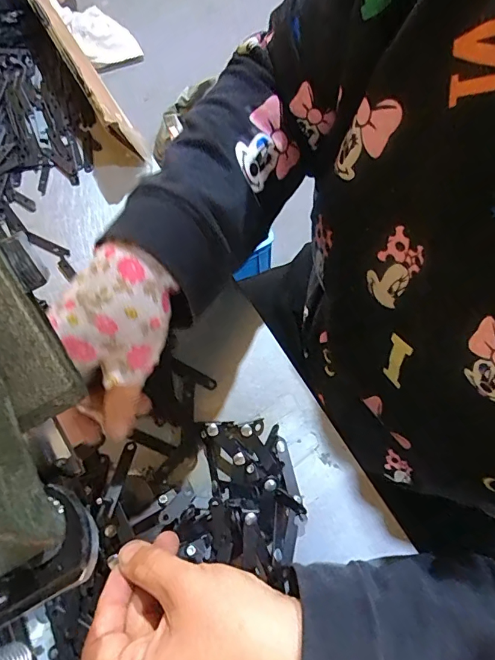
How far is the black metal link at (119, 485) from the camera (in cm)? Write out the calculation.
Endpoints: (132, 441), (107, 517)
True size ~ 5.1 cm
Apparent size = sqrt((132 - 107)**2 + (517 - 441)**2) = 80 px
Focal length ~ 440 px
Distance = focal length * true size / apparent size = 440 * 5.1 / 80 = 28.1 cm
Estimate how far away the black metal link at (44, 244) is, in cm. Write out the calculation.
Endpoints: (24, 233), (70, 254)
True size ~ 4.6 cm
Apparent size = sqrt((70 - 24)**2 + (254 - 233)**2) = 51 px
Distance = focal length * true size / apparent size = 440 * 4.6 / 51 = 39.7 cm
